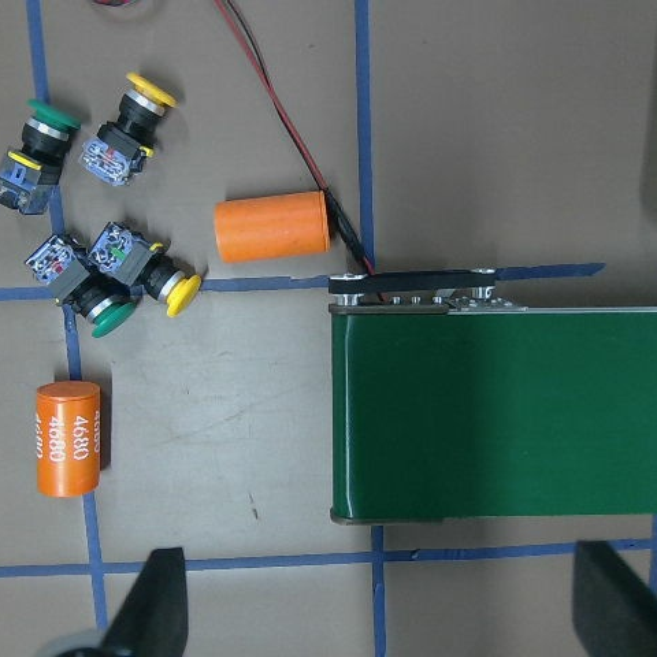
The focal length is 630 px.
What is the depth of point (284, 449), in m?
0.53
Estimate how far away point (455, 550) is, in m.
0.54
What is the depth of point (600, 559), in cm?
13.3
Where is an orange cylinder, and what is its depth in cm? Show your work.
Location: (67, 404)
Edges: (68, 382), (68, 496)
Apparent size = 496 - 382 = 114 px
True size ≈ 8.8 cm
Depth = focal length × true size / apparent size = 630 × 8.8 / 114 = 48.6 cm
